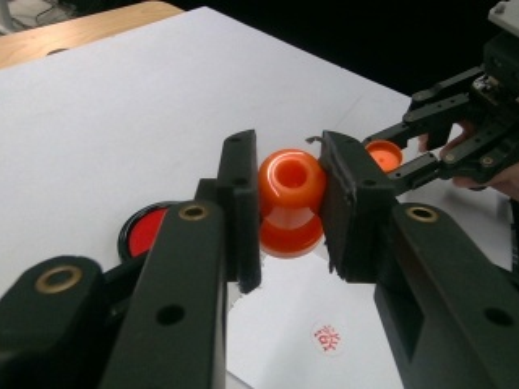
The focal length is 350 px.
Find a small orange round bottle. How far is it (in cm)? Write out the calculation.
Location: (291, 179)
Edge pixels: (291, 149), (291, 256)
Apparent size = 256 - 149 = 107 px
Physical size: about 3.1 cm
Distance = focal length * physical size / apparent size = 350 * 3.1 / 107 = 10.1 cm
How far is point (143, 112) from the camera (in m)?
0.34
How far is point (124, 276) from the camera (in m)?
0.07
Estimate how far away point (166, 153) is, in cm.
30.8
